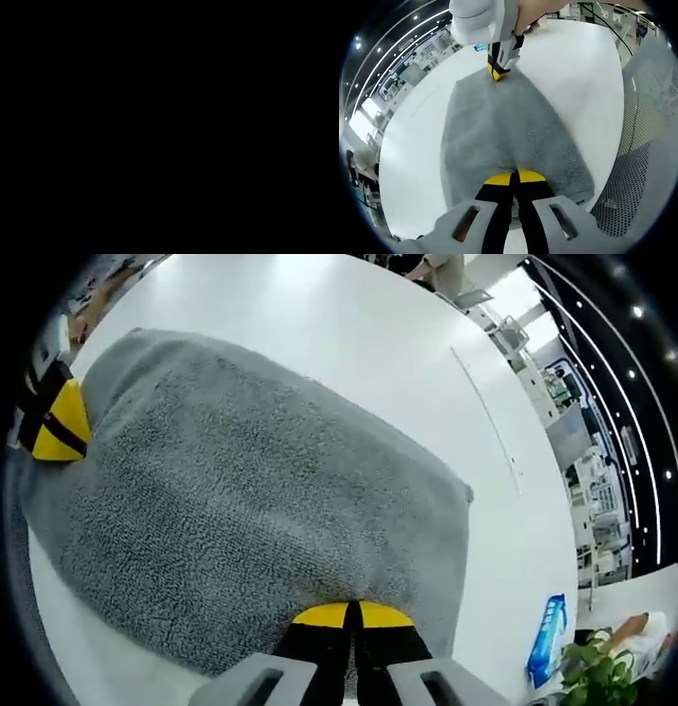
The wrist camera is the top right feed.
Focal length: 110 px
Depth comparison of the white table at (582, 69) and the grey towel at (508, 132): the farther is the white table.
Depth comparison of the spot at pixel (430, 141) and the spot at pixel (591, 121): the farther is the spot at pixel (430, 141).
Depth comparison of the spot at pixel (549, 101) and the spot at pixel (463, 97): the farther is the spot at pixel (463, 97).
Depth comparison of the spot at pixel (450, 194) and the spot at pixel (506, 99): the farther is the spot at pixel (506, 99).
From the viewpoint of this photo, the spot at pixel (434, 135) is 0.208 metres away.
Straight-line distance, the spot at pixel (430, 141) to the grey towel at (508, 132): 0.189 metres.
